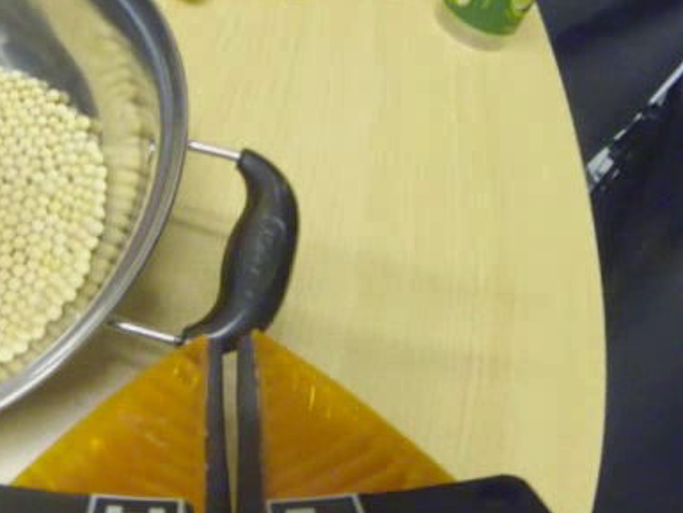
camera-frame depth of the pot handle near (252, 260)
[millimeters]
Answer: Around 166 millimeters.
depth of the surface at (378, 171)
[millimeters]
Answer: Around 295 millimeters.
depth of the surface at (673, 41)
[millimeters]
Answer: Around 697 millimeters.
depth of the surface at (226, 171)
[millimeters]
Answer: Around 268 millimeters.
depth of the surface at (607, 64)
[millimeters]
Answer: Around 753 millimeters.
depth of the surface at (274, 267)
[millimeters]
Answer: Around 166 millimeters.
